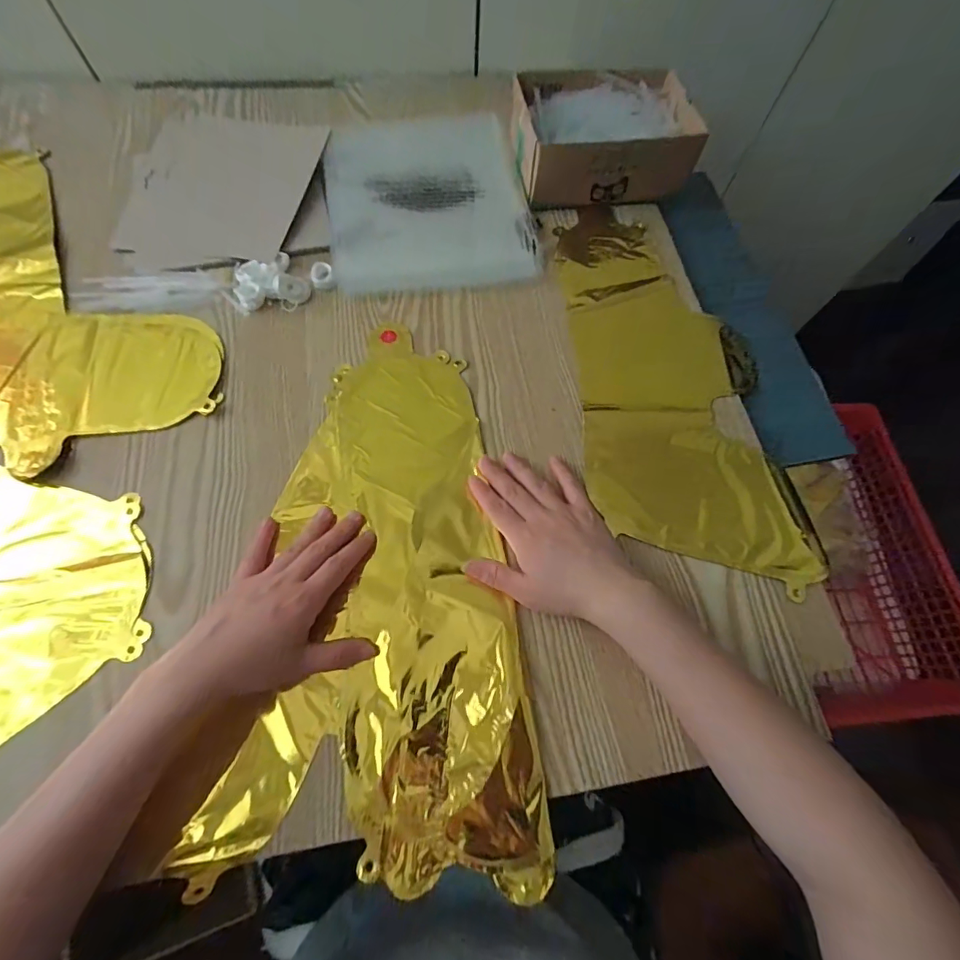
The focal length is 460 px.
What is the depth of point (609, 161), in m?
0.480
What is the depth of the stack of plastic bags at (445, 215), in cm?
50.3
